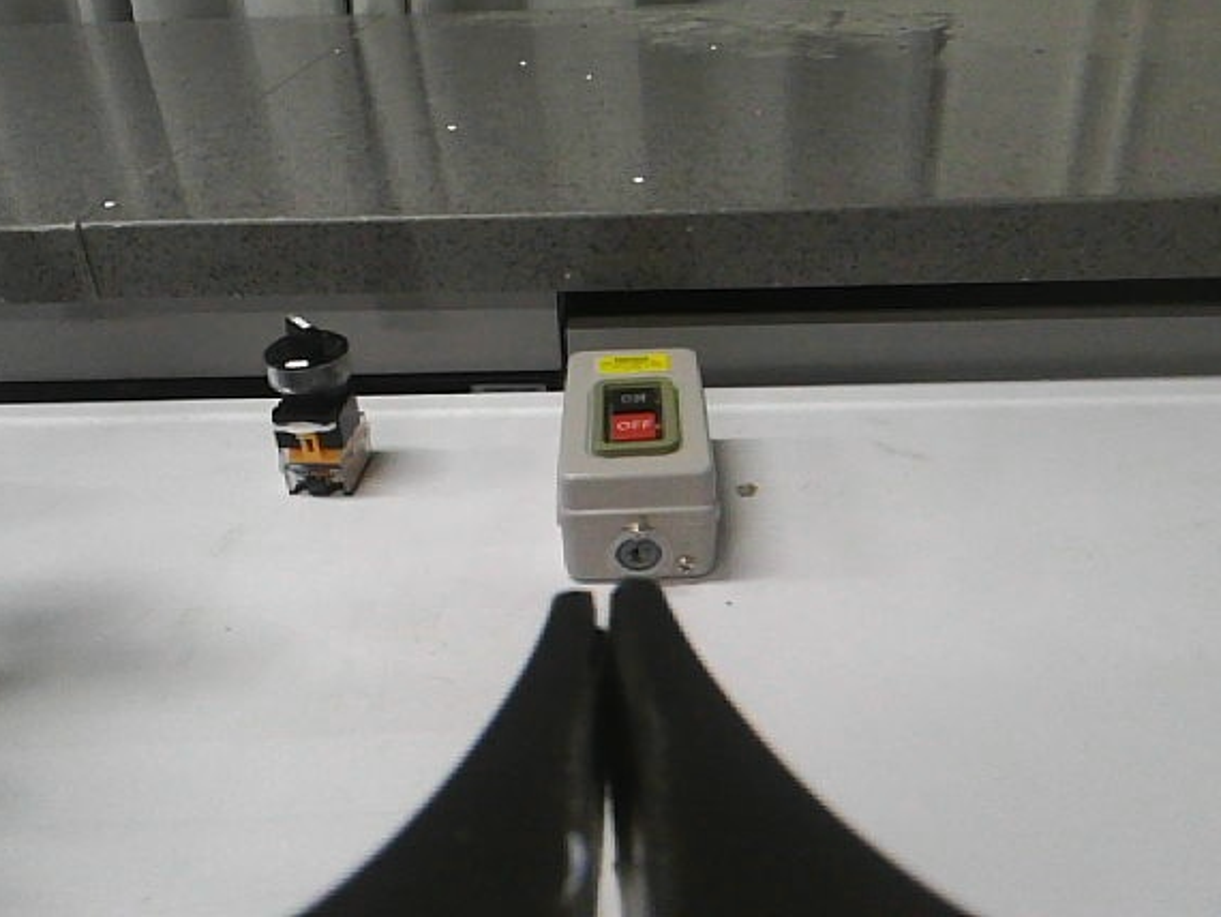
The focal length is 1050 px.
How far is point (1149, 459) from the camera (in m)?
0.459
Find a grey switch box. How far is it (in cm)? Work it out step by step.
Pixel: (635, 461)
Endpoints: (560, 466), (712, 462)
Size in the image = √((712 - 560)² + (466 - 462)²) = 152 px
Physical size ≈ 5.5 cm
Distance = focal length × physical size / size in the image = 1050 × 5.5 / 152 = 38.0 cm
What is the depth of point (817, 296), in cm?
52.7
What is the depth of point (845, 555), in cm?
40.9
